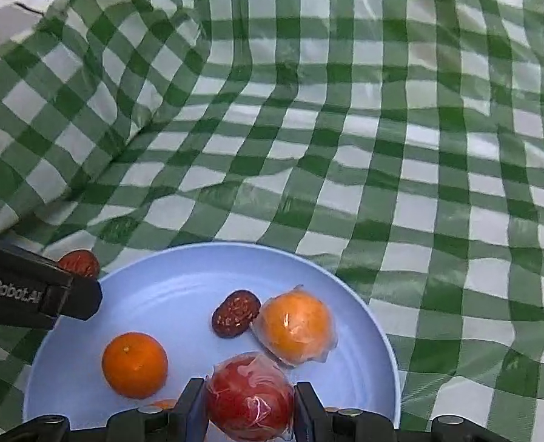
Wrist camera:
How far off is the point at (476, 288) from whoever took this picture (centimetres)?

28.2

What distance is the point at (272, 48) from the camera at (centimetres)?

51.1

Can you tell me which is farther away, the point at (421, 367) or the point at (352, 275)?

point at (352, 275)

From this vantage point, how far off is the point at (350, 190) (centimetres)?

36.5

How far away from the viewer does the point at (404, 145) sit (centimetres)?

41.3

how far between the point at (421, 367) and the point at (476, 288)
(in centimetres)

8.1

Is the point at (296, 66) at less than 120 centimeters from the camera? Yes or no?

Yes.

